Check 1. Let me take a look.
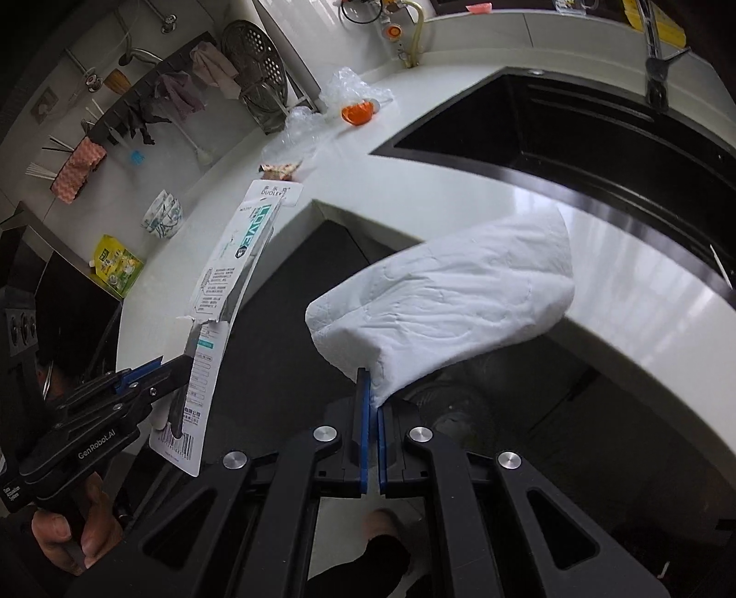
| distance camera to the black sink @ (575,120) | 32.6 centimeters. |
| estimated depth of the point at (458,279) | 11.7 centimeters. |
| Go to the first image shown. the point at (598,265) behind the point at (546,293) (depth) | 3.1 centimeters. |
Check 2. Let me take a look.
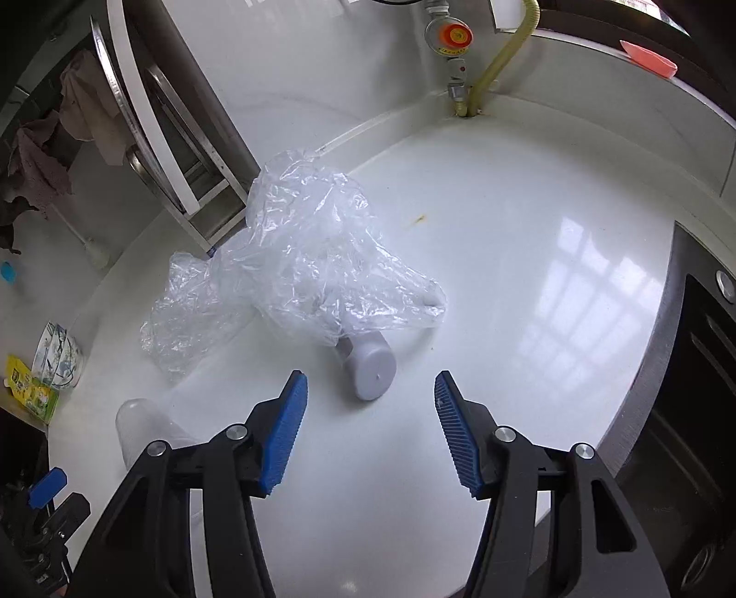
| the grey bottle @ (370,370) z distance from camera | 14.5 centimeters. |
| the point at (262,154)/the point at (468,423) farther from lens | The point at (262,154). |
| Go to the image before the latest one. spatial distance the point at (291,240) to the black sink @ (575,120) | 55.5 centimeters. |
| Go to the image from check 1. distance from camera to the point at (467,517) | 4.6 centimeters. |
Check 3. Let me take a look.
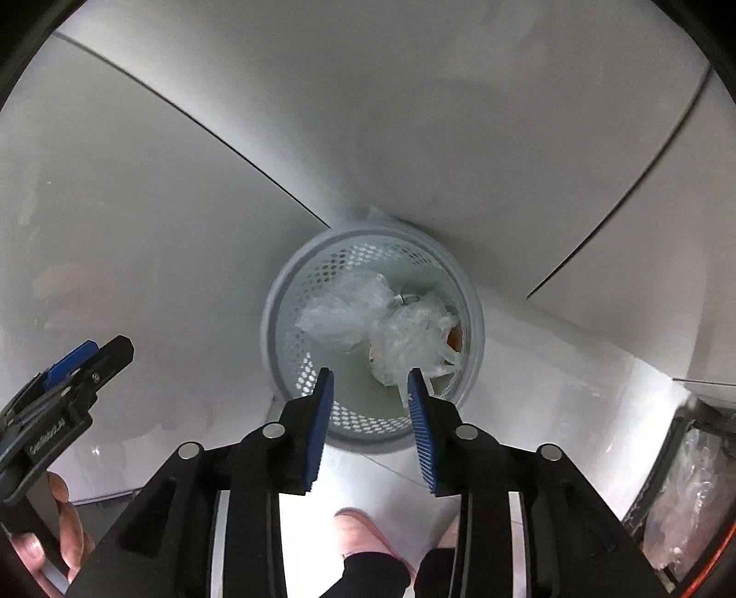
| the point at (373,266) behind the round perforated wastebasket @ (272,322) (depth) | 5.7 centimeters. |
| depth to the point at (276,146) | 25.3 centimeters. |
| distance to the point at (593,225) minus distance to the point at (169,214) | -7.2 centimeters. |
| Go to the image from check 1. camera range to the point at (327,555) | 74.7 centimeters. |
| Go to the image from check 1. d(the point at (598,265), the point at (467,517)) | 17.9 centimeters. |
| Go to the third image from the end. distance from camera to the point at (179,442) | 14.3 centimeters. |
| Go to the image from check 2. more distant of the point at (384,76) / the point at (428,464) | The point at (384,76). |
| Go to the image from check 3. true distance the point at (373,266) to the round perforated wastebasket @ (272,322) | 16.0 centimeters. |
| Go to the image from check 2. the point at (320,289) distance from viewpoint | 13.9 centimeters. |
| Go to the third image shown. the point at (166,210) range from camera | 21.9 centimeters. |
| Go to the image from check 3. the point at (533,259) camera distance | 26.7 centimeters. |
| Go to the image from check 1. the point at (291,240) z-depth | 33.7 centimeters. |
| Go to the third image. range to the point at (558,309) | 36.1 centimeters. |
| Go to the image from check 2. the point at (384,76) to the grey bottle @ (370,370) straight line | 32.5 centimeters. |
